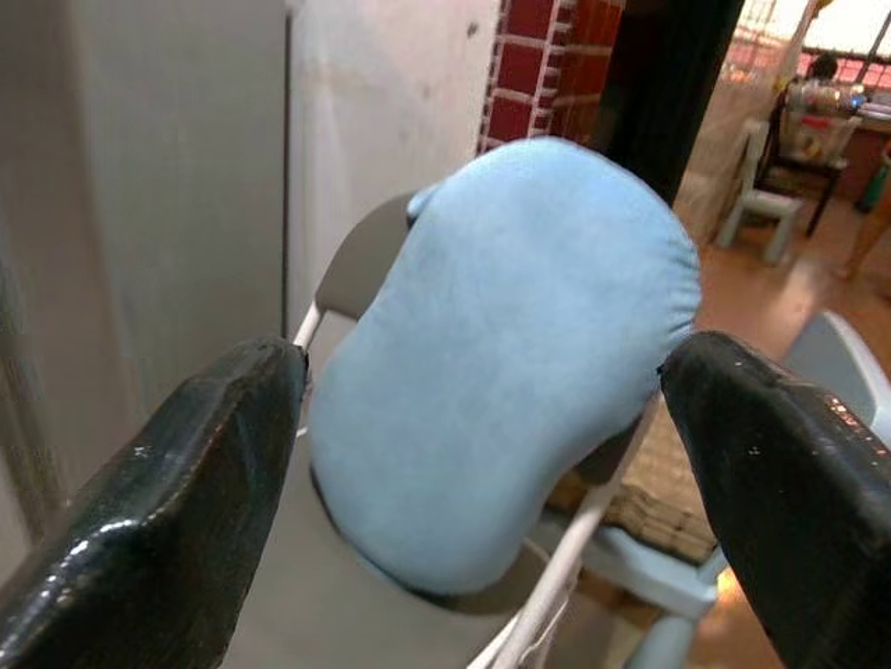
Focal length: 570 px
Operator: How big is the light blue cushion along its longest side, in cm? A rough figure will do. Just the number.
Robot: 44
Operator: Tell me how wide the light blue cushion is. (in cm) A rough figure will do. Just the number.
Robot: 29
Operator: Depth of the light blue cushion from the viewer, in cm? A rough figure will do. Just the number.
Robot: 49
